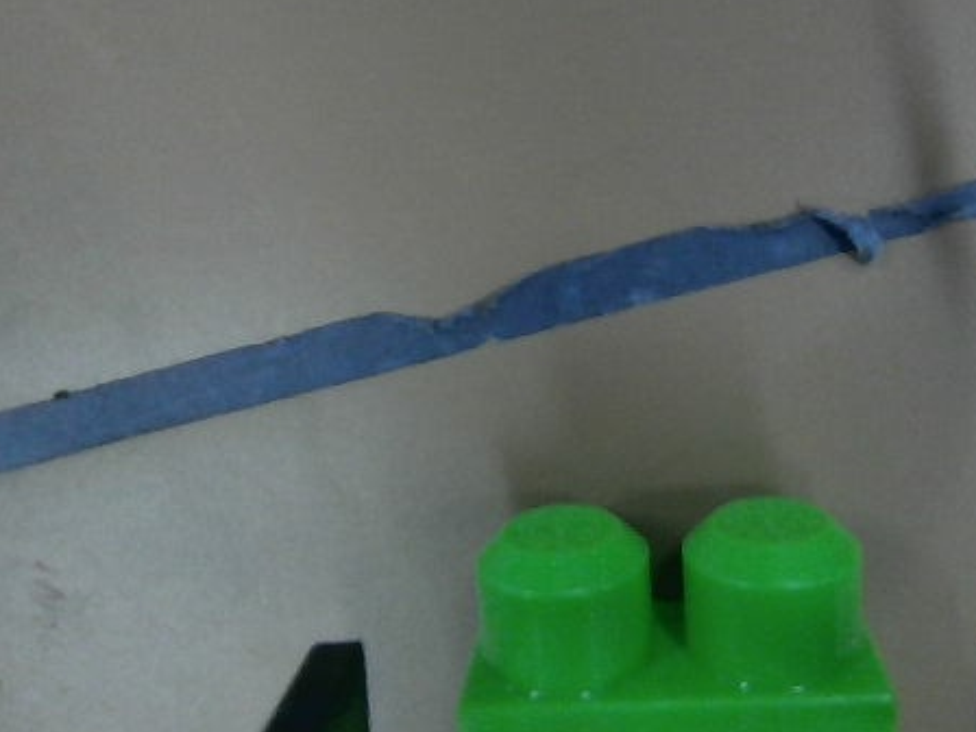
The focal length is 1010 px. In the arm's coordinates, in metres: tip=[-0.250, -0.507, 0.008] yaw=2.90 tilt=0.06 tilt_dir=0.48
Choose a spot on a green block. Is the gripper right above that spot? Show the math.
Green block: pixel (737, 700)
Spot straight below the gripper: (669, 661)
Offset right in the image ~ 0.008 m
Offset up in the image ~ 0.003 m
Image right, in the arm's axes = (cos(yaw), sin(yaw)) = (cos(2.90), sin(2.90)) = (-0.971, 0.239)
Image up, in the arm's axes = (-sin(yaw), cos(yaw)) = (-0.239, -0.971)
Move = offset right * image right + offset up * image up = 0.008 * (-0.971, 0.239) + 0.003 * (-0.239, -0.971) = (-0.008, -0.001) m
Target = tip + move = (-0.250, -0.507) + (-0.008, -0.001) = (-0.258, -0.508) m
Distance to move = sqrt((-0.008)**2 + (-0.001)**2) = 0.008 m
Lined up (within 0.02 m)? 0.008 < 0.02, so yes
